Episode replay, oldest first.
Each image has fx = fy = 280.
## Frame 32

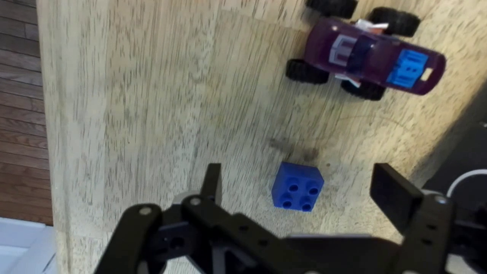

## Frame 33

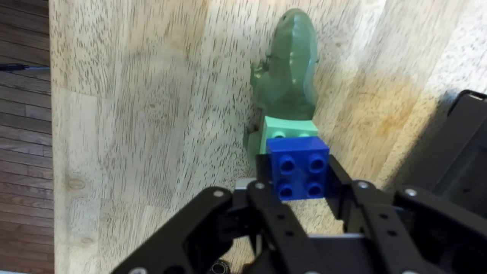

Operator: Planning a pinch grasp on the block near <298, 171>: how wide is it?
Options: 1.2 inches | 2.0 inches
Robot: 1.2 inches
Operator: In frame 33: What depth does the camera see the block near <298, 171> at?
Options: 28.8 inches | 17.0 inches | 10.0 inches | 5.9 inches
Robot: 5.9 inches
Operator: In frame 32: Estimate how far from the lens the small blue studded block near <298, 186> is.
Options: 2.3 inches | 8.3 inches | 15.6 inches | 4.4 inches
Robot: 8.3 inches
